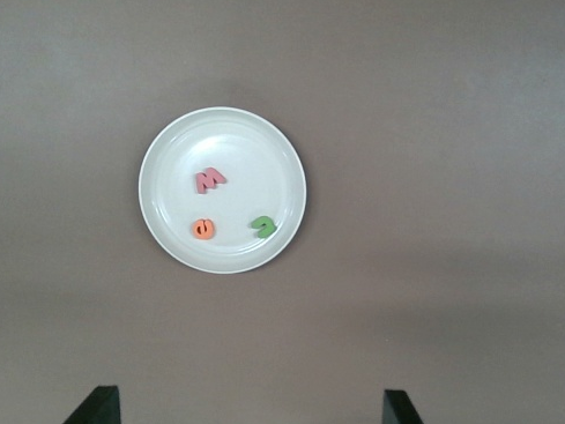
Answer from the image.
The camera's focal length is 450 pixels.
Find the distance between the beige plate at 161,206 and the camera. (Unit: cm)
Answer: 55.1
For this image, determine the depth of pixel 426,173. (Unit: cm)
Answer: 55.6
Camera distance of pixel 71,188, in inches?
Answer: 22.0
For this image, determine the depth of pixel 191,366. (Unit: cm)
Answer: 59.2
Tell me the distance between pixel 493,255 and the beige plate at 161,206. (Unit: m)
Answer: 0.427
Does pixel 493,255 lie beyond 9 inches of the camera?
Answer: Yes
